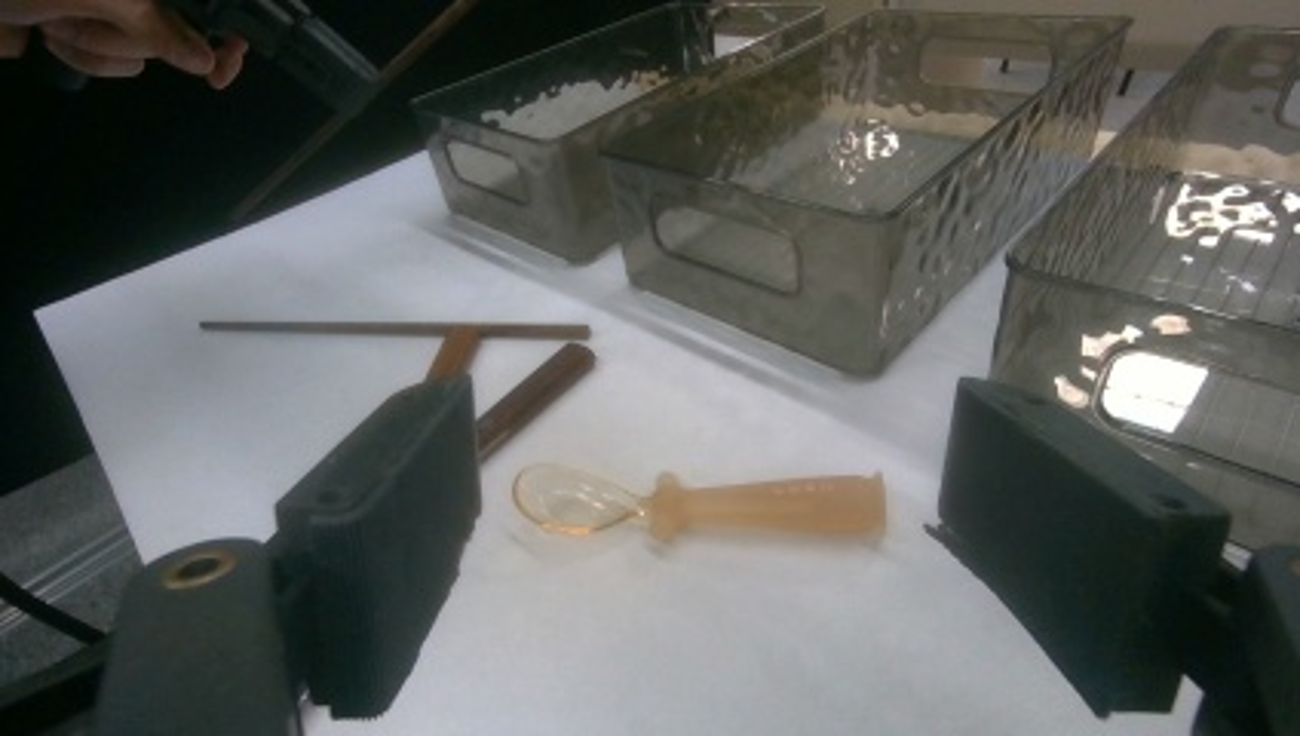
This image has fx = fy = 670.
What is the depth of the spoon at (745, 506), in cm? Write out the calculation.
Physical size ≈ 13.6 cm
Opposite edges: (516, 500), (884, 510)
Apparent size = sqrt((884 - 516)^2 + (510 - 500)^2) = 368 px
Depth = focal length * physical size / apparent size = 670 * 13.6 / 368 = 24.8 cm
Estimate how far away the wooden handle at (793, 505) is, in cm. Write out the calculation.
Physical size ≈ 7.9 cm
Opposite edges: (651, 507), (884, 504)
Apparent size = sqrt((884 - 651)^2 + (507 - 504)^2) = 233 px
Depth = focal length * physical size / apparent size = 670 * 7.9 / 233 = 22.7 cm
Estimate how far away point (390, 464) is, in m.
0.07
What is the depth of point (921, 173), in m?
0.41
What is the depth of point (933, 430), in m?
0.26
